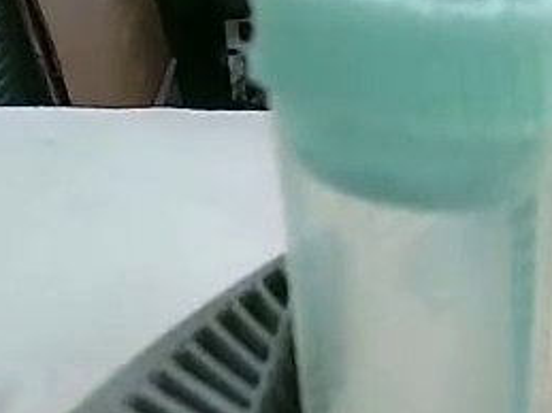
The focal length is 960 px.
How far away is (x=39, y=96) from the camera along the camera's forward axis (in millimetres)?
1025

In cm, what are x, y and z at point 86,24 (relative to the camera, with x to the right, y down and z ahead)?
(-20.8, -20.2, 108.2)

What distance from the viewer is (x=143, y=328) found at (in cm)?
36.1

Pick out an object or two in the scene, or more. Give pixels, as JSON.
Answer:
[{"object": "pouch", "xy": [431, 71]}]

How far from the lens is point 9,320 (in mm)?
370

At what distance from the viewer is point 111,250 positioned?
0.40m

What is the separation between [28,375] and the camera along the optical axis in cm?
34.5

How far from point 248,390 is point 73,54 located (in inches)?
38.12

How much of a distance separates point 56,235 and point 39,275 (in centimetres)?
2.5

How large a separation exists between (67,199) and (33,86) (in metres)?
0.62

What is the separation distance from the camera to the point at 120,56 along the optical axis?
46.40 inches

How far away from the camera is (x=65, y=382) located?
34.1 cm

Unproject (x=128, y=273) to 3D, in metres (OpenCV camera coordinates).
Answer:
(-0.056, 0.025, 0.388)

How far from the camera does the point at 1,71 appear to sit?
0.98 meters
